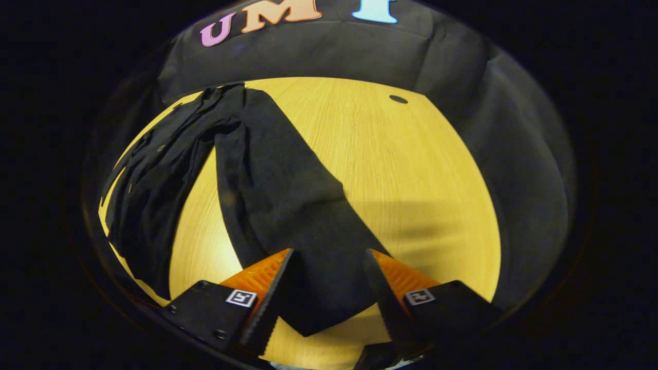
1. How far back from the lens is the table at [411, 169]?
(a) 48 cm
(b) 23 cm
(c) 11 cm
b
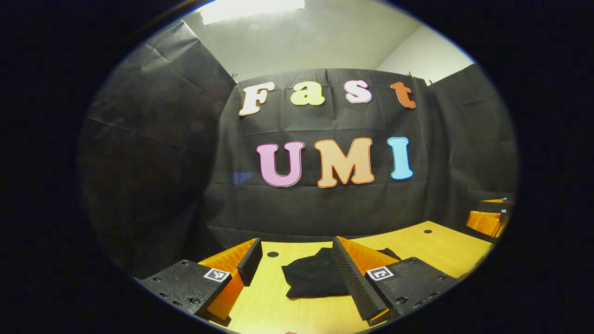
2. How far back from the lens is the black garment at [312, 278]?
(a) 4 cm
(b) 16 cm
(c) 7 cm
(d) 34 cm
d
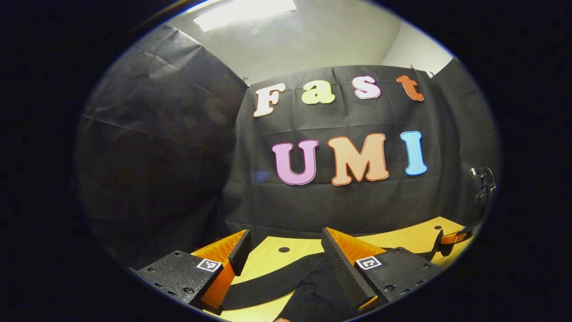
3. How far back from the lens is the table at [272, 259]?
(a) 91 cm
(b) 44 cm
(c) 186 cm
b
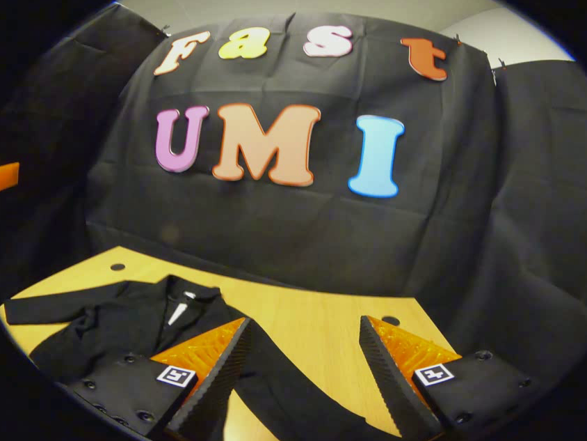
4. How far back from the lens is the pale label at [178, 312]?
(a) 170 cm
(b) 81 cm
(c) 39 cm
c
